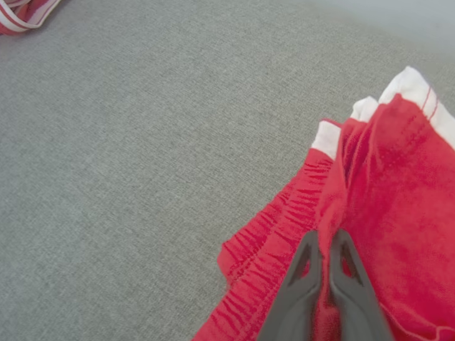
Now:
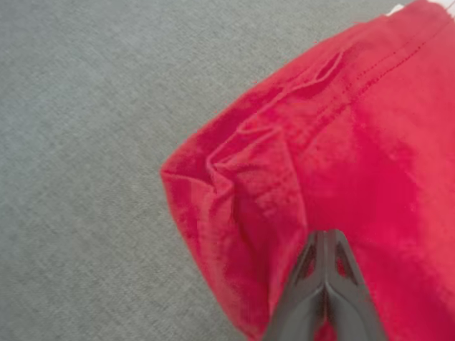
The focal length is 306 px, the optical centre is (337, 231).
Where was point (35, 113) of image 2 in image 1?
[34, 255]
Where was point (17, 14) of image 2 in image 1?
[13, 161]
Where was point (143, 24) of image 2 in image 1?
[110, 149]
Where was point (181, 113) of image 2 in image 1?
[146, 234]
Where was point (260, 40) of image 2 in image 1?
[212, 138]
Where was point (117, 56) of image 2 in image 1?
[91, 187]
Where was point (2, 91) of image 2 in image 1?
[8, 239]
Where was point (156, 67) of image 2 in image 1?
[123, 190]
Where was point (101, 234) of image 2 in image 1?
out of view
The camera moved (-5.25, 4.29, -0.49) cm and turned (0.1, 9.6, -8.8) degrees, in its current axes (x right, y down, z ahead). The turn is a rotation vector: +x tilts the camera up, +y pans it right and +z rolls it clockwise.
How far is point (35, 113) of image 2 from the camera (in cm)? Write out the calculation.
In image 1: (34, 255)
Lens distortion: too large to triangulate
Estimated depth ≈ 14.1 cm
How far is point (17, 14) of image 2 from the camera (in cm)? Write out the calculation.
In image 1: (13, 161)
Lens distortion: too large to triangulate
Estimated depth ≈ 16.0 cm
